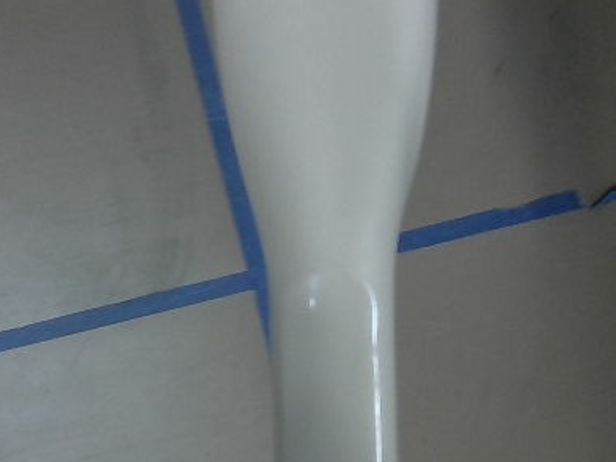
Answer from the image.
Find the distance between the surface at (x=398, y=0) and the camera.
The camera is 123 mm from the surface at (x=398, y=0).

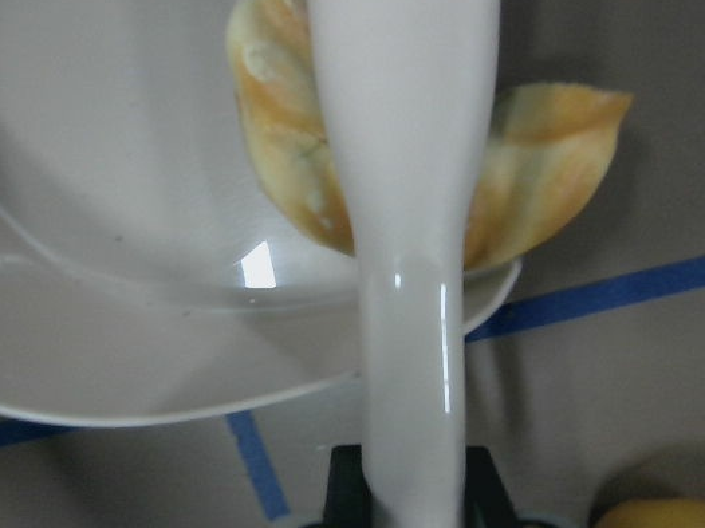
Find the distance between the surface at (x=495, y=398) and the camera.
The camera is 203 mm from the surface at (x=495, y=398).

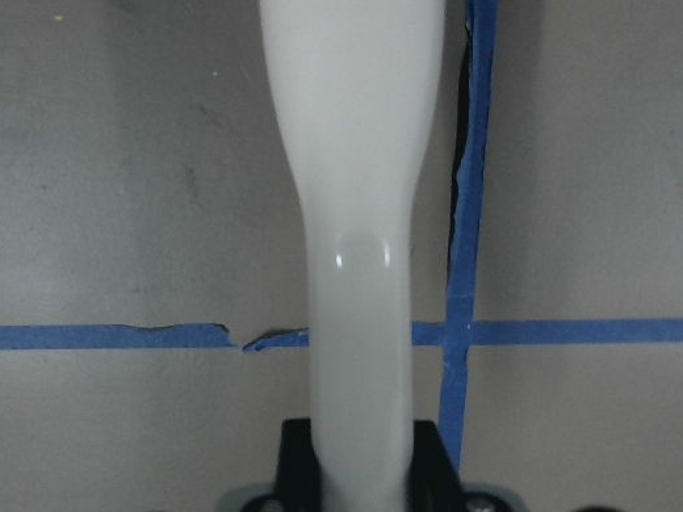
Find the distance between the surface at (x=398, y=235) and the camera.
The camera is 131 mm from the surface at (x=398, y=235).

